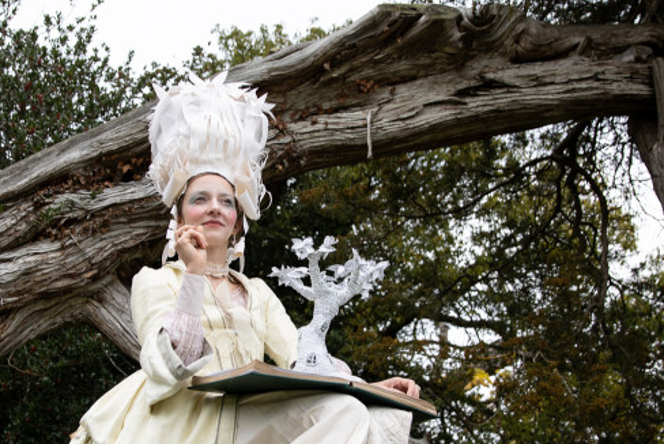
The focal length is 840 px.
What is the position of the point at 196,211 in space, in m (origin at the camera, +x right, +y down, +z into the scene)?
(-0.53, -0.04, 3.21)

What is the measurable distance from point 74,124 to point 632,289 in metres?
4.08

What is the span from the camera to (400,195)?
19.7ft

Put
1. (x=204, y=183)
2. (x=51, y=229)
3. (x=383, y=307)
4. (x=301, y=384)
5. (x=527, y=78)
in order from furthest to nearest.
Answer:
(x=383, y=307)
(x=527, y=78)
(x=51, y=229)
(x=204, y=183)
(x=301, y=384)

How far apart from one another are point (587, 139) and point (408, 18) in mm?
2088

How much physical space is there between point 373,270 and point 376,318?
10.1 ft

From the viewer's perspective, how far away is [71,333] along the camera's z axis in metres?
5.14

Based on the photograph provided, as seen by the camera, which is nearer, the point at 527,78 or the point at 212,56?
the point at 527,78

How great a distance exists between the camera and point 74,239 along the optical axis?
4.34 meters

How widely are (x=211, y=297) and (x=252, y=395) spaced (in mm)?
469

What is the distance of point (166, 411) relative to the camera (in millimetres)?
2905

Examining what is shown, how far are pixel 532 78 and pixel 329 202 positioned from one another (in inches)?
64.9

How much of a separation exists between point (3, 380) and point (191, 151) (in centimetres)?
236

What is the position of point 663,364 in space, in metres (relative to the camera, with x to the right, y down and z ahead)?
(2.11, 0.92, 5.55)

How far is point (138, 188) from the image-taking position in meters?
4.48

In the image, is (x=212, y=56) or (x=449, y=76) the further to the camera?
(x=212, y=56)

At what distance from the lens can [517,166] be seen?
629cm

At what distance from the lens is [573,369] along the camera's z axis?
5554 mm

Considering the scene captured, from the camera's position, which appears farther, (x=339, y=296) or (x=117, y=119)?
(x=117, y=119)

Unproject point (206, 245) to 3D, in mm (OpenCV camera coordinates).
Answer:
(-485, 92, 3180)

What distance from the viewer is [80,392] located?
514 centimetres

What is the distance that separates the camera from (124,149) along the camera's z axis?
179 inches

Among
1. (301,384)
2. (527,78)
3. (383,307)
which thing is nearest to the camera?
(301,384)
